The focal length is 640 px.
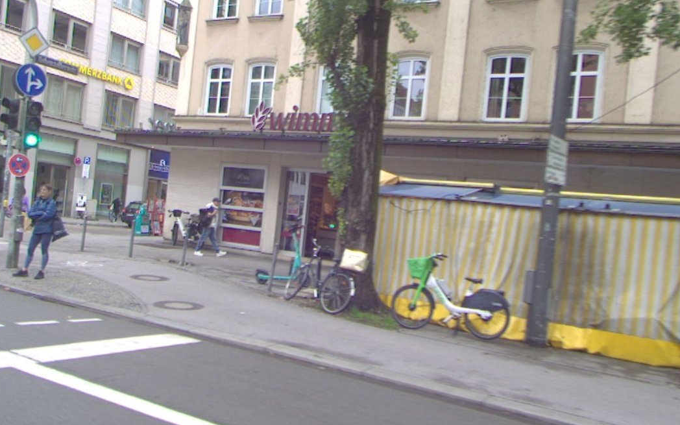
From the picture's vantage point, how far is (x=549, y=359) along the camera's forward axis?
340 inches

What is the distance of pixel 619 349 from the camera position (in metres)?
9.21

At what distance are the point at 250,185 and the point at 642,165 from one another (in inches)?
448

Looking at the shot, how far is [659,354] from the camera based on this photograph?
8973 millimetres

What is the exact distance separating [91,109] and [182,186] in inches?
696

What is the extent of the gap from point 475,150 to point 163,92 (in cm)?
3018

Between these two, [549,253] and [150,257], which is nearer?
[549,253]

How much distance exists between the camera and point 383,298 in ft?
37.9

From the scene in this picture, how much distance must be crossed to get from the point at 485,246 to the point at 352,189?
237 cm

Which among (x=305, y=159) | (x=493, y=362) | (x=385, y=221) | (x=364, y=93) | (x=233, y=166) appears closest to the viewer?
(x=493, y=362)

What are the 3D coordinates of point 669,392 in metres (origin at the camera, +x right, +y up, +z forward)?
(3.76, -1.99, 7.52)

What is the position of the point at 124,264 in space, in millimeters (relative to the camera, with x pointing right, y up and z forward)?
(-4923, -1132, 14317)

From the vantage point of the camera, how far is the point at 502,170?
1686 centimetres

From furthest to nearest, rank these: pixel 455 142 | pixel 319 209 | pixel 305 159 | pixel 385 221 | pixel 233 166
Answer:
1. pixel 319 209
2. pixel 233 166
3. pixel 305 159
4. pixel 455 142
5. pixel 385 221

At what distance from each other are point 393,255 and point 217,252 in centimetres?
866

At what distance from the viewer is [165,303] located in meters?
9.88

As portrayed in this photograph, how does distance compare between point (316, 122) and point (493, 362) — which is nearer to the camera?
point (493, 362)

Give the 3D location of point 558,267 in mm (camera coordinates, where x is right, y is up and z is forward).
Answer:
(3326, -806, 9991)

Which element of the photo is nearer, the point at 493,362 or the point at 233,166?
the point at 493,362

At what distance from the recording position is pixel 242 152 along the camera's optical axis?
20.8 meters

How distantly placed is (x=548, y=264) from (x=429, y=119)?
9.08m

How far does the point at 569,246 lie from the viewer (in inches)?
393

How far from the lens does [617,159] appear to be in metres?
14.3
